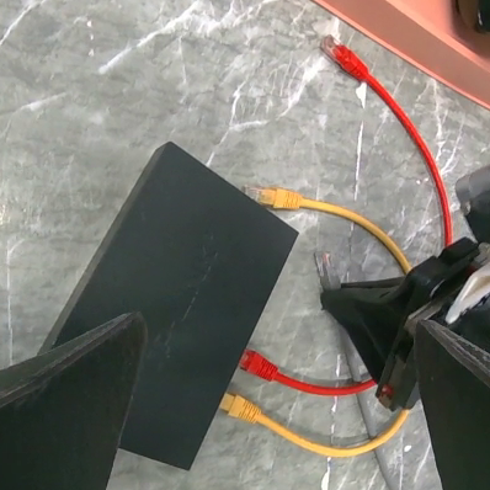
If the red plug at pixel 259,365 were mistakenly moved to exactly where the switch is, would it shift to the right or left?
Left
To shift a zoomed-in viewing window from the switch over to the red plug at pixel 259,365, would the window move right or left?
Right
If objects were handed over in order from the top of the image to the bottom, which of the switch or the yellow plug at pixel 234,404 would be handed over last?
The yellow plug
